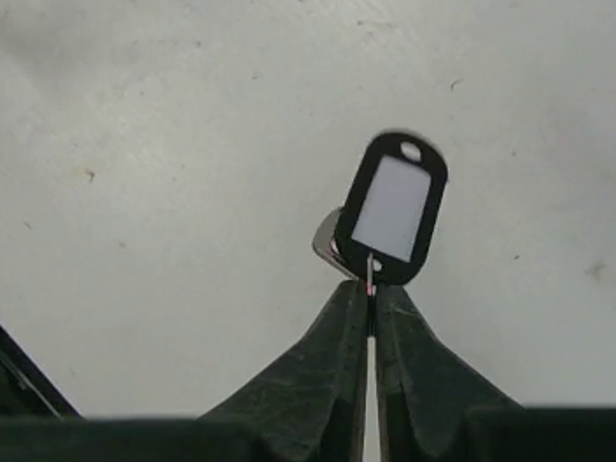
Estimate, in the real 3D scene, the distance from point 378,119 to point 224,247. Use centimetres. The distance is about 12.2 centimetres.
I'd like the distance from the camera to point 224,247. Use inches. 17.0 inches from the camera.
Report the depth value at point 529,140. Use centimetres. 40.2 centimetres, roughly.
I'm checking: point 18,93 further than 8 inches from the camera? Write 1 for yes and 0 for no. 1
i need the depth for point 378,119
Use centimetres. About 40.8 centimetres.
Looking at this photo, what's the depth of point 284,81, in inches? It's roughly 16.1 inches from the lens.
